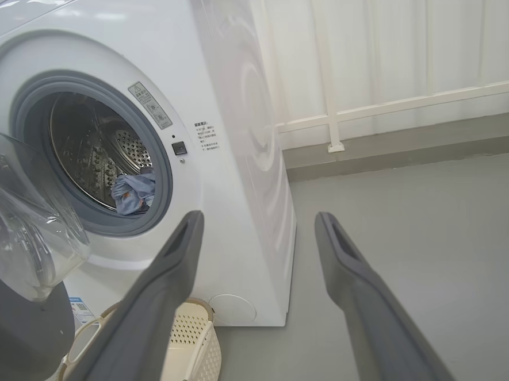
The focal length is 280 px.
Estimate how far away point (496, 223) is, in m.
0.776
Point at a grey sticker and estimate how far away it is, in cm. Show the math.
Pixel: (151, 106)
Opposite edges: (133, 84), (168, 126)
Span in pixels = sqrt((168 - 133)**2 + (126 - 84)**2) = 55 px
Real span ~ 8.4 cm
Depth = focal length * real span / span in pixels = 280 * 8.4 / 55 = 42.8 cm
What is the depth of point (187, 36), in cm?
38.0
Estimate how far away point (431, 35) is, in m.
1.124
